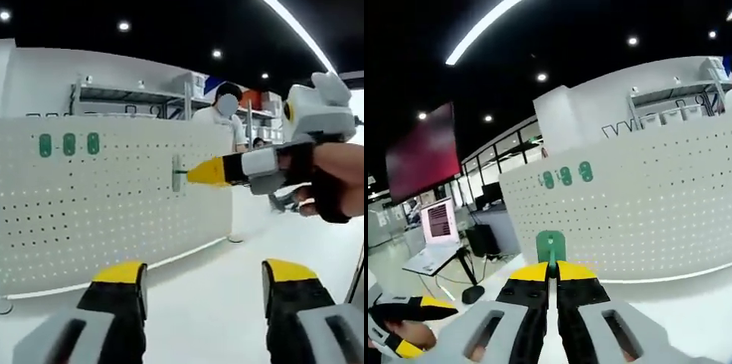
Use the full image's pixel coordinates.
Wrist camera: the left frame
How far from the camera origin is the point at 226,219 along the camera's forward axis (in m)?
0.669

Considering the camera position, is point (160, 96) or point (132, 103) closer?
point (160, 96)

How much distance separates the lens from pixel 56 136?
35.1 centimetres

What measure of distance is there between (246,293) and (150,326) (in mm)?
202

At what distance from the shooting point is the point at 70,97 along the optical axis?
235.9 centimetres

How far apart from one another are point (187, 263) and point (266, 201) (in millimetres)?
741

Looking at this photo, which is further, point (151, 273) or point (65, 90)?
point (65, 90)

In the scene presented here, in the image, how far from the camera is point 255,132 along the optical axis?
13.570ft

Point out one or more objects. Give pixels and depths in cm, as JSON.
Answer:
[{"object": "white table", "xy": [205, 330], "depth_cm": 28.8}, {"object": "white pegboard mounting plate", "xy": [87, 210], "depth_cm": 40.6}, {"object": "small hook assembly", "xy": [177, 174], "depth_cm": 23.9}]

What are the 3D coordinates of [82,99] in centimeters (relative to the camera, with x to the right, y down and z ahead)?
(-129.9, -102.1, 231.7)

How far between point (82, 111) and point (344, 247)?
2.917 m

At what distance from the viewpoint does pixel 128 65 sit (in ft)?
9.182

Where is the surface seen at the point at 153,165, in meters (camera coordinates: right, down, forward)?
(-0.067, -0.038, 0.491)

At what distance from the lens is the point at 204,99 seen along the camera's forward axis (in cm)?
304.3

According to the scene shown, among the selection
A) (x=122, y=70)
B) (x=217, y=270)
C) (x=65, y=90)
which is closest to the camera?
(x=217, y=270)

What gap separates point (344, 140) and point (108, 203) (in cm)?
43.0

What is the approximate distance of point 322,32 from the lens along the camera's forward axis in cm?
224.7

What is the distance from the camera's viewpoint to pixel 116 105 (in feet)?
9.013
